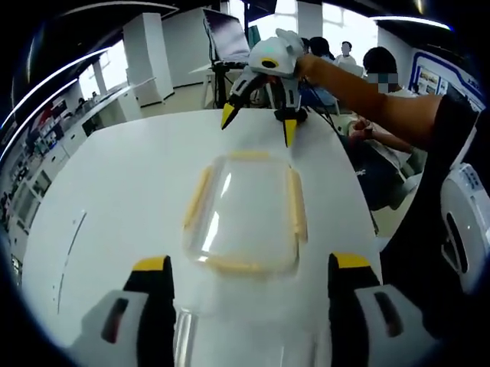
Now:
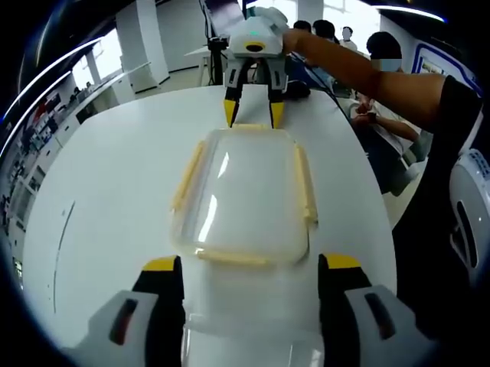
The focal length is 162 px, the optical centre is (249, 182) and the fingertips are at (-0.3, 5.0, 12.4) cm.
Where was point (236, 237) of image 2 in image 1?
[235, 248]
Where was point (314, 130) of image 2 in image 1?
[309, 153]
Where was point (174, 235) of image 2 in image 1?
[186, 247]
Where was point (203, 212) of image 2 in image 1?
[208, 227]
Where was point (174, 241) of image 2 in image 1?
[186, 252]
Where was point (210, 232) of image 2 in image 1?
[213, 243]
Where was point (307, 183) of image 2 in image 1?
[298, 204]
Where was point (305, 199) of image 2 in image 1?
[296, 217]
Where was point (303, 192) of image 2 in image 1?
[294, 211]
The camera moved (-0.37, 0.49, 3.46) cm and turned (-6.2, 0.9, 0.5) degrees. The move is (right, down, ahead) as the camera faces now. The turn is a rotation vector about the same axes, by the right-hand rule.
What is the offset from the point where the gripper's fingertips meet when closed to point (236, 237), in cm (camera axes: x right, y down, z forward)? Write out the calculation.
In image 1: (235, 248)
Lens distortion: small
With the camera's turn undone = (235, 248) rotated by (6.2, -0.9, -0.5) degrees = (233, 229)
Shift in y = 229 - 237 = -8 px, too small to triangulate
Depth ≈ 15.9 cm
Right of the camera ≈ -1.3 cm
Down from the camera ≈ 5.6 cm
Offset = (right, down, depth) - fingertips = (-1.3, 5.6, 15.9) - (-0.3, 5.0, 12.4) = (-1.0, 0.6, 3.5) cm
Between the fingers? no
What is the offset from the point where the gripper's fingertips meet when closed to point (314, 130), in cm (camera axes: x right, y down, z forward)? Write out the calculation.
In image 1: (309, 153)
Lens distortion: small
With the camera's turn undone = (309, 153) rotated by (6.2, -0.9, -0.5) degrees = (307, 134)
Shift in x = 307 - 314 = -7 px, too small to triangulate
Depth ≈ 26.7 cm
Right of the camera ≈ 11.9 cm
Down from the camera ≈ -9.6 cm
Offset = (right, down, depth) - fingertips = (11.9, -9.6, 26.7) - (-0.3, 5.0, 12.4) = (12.2, -14.6, 14.3) cm
Between the fingers? no
